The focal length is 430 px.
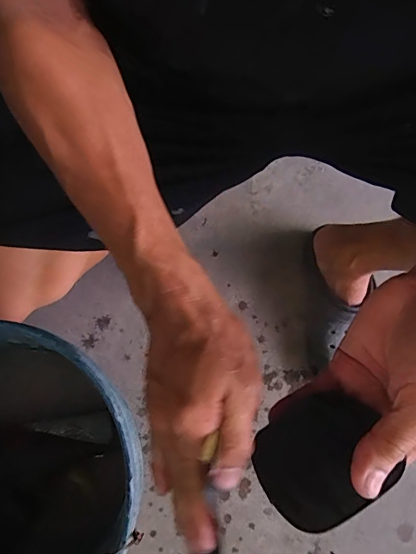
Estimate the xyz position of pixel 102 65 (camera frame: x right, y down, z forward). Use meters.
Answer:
(-0.075, -0.149, 0.303)

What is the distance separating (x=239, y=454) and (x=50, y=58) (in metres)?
0.276

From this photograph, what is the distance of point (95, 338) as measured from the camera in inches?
27.87

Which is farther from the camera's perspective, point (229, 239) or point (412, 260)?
point (229, 239)

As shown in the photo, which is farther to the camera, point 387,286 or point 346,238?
point 346,238

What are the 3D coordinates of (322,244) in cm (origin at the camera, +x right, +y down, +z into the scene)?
(18.3, -5.1, 70.9)

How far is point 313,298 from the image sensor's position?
0.745m

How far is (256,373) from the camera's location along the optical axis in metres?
0.273

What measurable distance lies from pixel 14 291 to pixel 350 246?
0.471m

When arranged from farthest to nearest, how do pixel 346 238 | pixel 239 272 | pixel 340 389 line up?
pixel 239 272 > pixel 346 238 > pixel 340 389

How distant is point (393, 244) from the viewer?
57.0 cm

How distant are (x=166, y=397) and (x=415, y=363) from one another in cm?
14.7

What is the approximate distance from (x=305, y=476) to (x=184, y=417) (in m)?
0.086

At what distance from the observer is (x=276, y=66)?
317 mm

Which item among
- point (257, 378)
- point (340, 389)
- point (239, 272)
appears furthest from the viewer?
point (239, 272)

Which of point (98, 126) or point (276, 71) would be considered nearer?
point (98, 126)

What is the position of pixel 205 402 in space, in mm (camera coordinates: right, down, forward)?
(-2, 77, 260)

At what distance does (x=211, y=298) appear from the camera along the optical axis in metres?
0.292

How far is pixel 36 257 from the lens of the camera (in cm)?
48.0

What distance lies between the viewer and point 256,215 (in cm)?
78.8

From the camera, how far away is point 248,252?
77.4cm

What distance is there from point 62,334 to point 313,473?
1.758ft

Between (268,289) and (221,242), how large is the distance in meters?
0.119
